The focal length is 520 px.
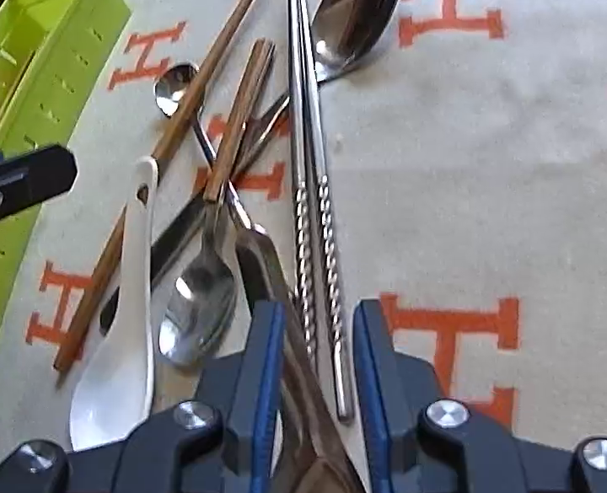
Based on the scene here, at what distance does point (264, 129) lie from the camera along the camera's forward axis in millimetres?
208

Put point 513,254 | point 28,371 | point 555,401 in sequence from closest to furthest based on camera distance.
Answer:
1. point 555,401
2. point 513,254
3. point 28,371

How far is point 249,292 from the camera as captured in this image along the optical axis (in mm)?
180

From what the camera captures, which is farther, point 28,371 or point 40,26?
point 40,26

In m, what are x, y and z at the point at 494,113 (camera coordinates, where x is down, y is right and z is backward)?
(-0.047, 0.069, -0.173)

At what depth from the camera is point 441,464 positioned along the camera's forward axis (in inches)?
3.01

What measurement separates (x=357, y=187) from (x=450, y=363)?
0.072 meters

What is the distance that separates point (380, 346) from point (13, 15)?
376 millimetres

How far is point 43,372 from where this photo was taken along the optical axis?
0.217 metres

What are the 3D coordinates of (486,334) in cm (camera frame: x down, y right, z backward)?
(2.8, 5.5, -14.8)

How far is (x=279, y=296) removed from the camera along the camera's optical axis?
0.572ft

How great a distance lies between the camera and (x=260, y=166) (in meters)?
0.207

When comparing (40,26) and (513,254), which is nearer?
(513,254)

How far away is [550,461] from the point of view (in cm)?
7.4

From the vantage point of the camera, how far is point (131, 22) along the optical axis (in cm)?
29.9

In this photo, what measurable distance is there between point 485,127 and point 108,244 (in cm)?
16.6

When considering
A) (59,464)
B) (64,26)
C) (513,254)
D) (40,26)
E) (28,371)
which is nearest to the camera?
(59,464)

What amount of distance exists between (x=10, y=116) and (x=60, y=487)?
225 mm

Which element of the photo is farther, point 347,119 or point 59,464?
point 347,119

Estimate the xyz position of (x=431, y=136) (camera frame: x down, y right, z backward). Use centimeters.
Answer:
(-3.9, 4.7, -18.1)

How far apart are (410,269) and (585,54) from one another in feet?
0.349

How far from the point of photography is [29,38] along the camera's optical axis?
0.336 meters
